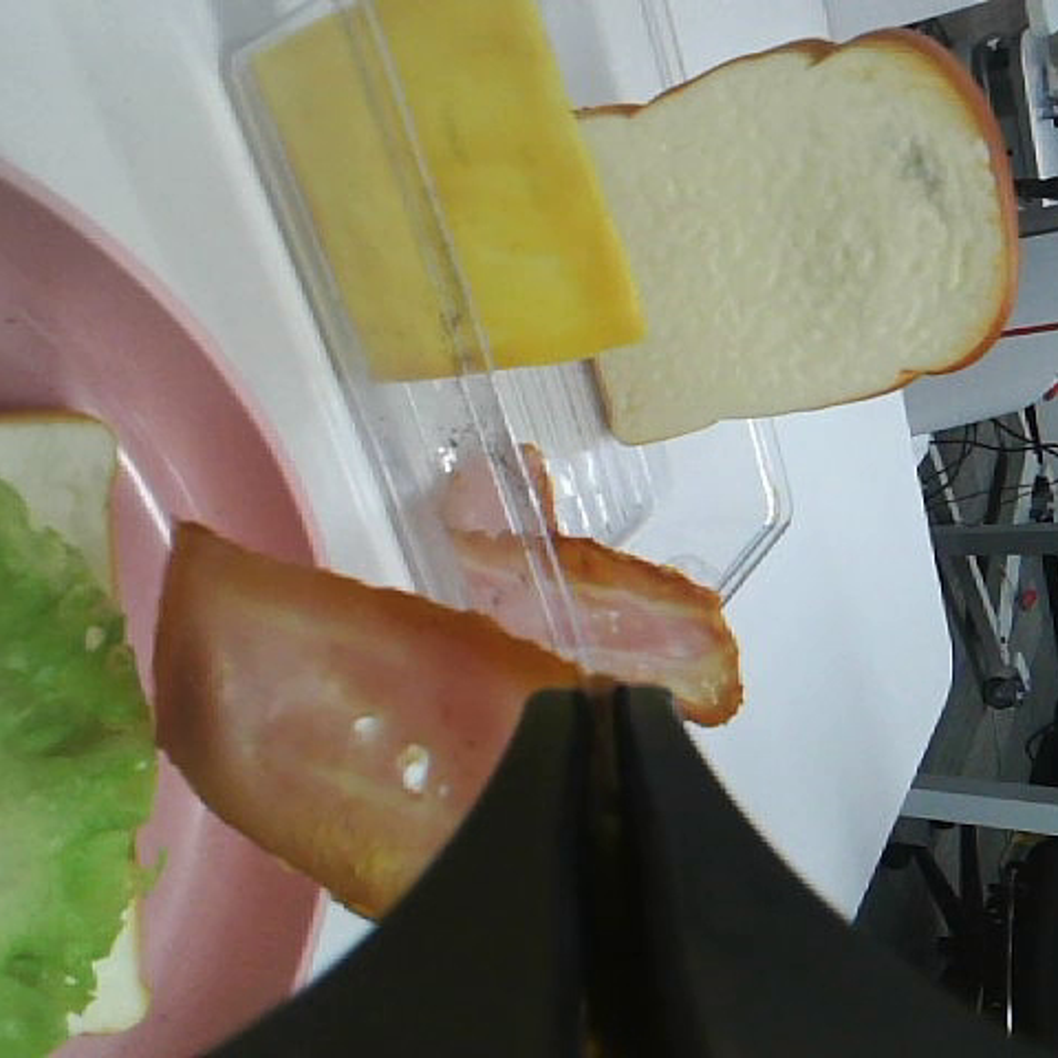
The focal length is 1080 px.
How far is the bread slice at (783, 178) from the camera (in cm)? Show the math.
Actual size ≈ 10.0 cm
Edge pixels: (759, 54), (829, 405)
Size in pixels = √((829 - 759)² + (405 - 54)²) = 358 px
Distance = focal length · actual size / size in pixels = 1080 · 10.0 / 358 = 30.2 cm
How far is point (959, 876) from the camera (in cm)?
259.7
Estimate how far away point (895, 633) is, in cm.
60.3
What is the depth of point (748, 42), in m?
0.501
